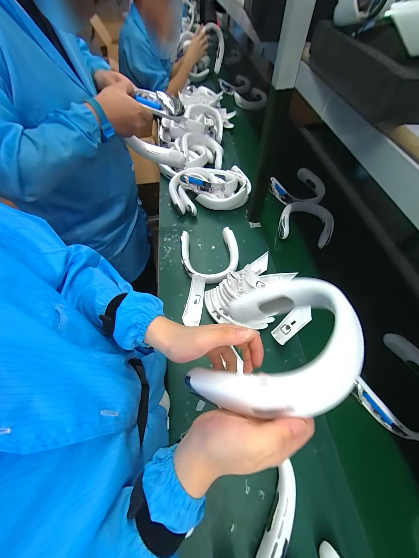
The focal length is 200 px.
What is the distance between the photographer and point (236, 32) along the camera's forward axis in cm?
161.9

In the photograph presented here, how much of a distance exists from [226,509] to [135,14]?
2.01m

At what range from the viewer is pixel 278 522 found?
353 mm

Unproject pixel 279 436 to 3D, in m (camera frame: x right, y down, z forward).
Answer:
(0.060, 0.134, 0.173)

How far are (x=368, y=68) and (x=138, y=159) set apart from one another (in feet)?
3.36

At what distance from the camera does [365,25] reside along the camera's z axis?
10.71 inches

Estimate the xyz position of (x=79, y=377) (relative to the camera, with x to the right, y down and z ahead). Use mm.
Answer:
(-126, 96, 197)

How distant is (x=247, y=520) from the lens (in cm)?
38.7

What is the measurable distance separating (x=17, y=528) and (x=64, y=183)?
2.014ft

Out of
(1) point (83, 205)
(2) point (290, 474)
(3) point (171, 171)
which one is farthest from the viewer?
(3) point (171, 171)

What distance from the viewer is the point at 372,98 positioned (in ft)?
0.83

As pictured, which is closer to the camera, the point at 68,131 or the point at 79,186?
the point at 68,131

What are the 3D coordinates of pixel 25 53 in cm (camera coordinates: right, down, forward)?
(-32.7, -40.0, 36.1)

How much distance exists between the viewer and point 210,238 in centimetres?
75.0

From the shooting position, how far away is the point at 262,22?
1.558 ft

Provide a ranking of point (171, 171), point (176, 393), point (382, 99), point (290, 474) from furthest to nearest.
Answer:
point (171, 171) → point (176, 393) → point (290, 474) → point (382, 99)

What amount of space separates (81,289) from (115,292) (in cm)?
4.4

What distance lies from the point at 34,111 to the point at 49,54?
111 millimetres

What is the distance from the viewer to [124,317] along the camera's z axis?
256 millimetres

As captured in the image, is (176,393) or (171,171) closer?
(176,393)

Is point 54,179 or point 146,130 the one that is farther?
point 146,130

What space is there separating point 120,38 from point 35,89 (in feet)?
3.81

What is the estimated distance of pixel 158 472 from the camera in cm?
19.0
